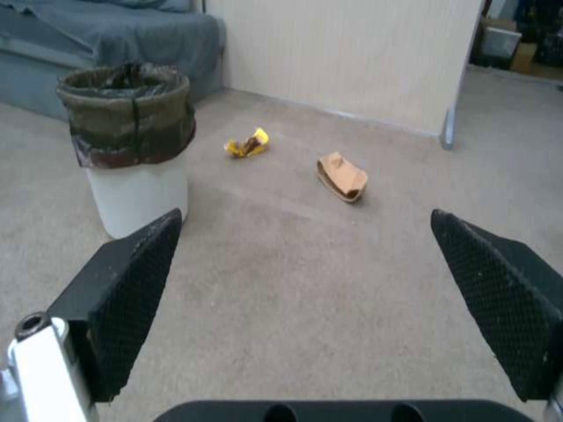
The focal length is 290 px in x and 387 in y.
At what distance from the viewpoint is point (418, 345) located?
480 millimetres

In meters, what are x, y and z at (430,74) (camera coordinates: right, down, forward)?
(0.677, -0.476, 1.314)

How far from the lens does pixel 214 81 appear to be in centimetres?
154.2

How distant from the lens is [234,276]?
55.6 centimetres

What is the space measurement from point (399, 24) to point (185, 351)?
4.414 feet

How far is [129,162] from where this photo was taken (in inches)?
21.10

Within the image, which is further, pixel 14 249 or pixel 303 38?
pixel 303 38

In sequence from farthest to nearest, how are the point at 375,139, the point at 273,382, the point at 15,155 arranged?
the point at 375,139, the point at 15,155, the point at 273,382

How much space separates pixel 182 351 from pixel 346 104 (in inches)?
51.26

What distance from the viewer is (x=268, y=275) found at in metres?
0.570

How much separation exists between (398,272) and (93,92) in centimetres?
64.7

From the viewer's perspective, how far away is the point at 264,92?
1.606 meters

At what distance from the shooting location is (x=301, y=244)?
662 mm

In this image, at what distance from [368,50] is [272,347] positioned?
125.0cm

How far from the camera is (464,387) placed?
1.412ft

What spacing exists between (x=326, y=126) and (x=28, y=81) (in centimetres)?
119.1

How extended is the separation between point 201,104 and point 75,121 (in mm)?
887

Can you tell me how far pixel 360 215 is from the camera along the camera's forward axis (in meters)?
0.783

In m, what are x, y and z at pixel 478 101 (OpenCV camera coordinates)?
(1.393, -0.597, 2.044)

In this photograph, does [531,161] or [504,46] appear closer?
[531,161]

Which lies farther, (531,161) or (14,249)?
(531,161)

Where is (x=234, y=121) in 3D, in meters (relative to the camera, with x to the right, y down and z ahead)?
(-0.208, -0.292, 1.234)

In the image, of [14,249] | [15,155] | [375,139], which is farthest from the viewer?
[375,139]
